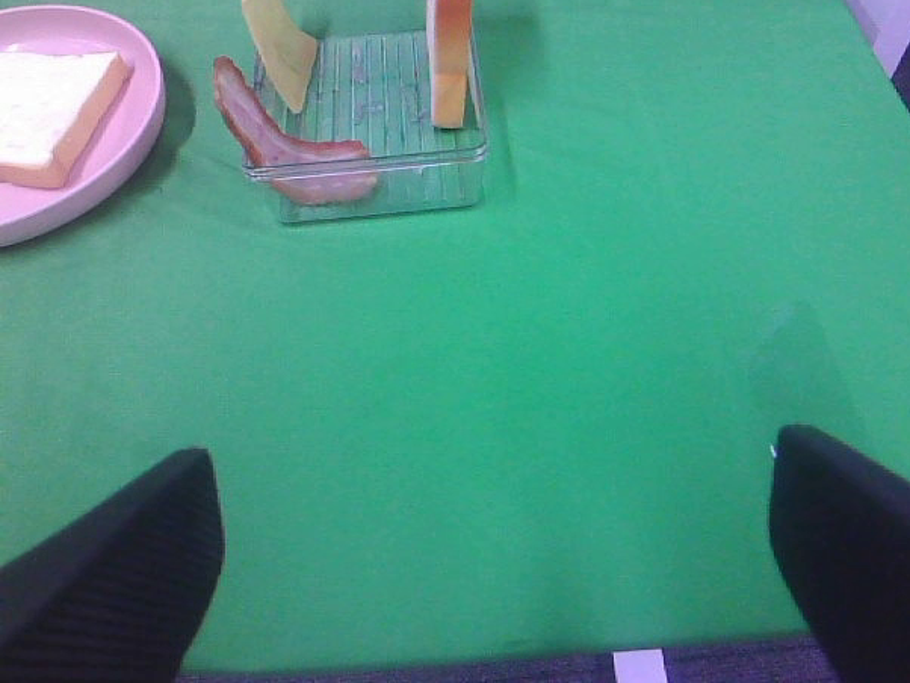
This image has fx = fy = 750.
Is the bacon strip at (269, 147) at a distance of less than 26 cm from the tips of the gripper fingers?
No.
